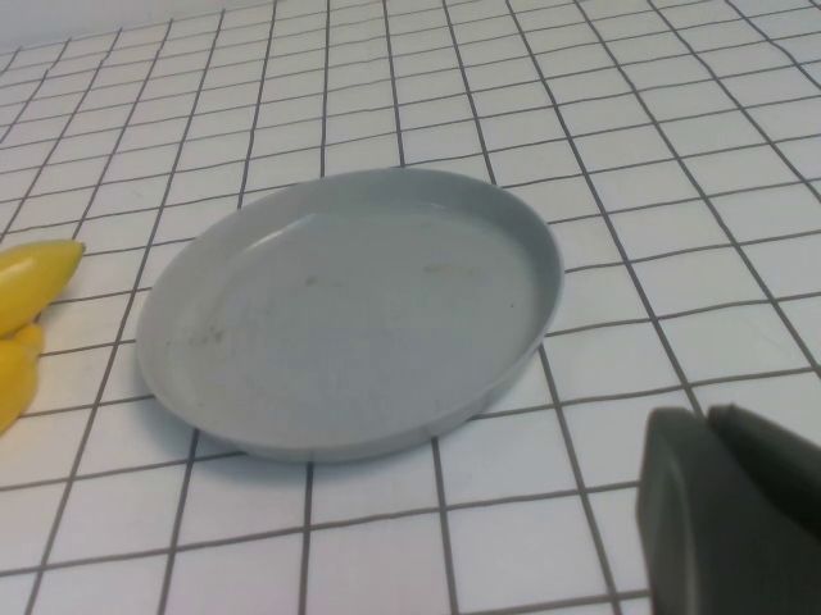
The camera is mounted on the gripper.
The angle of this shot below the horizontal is 40°.
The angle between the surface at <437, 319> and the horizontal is 1°.
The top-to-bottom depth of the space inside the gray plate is 1.5 cm.
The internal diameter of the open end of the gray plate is 18.3 cm.
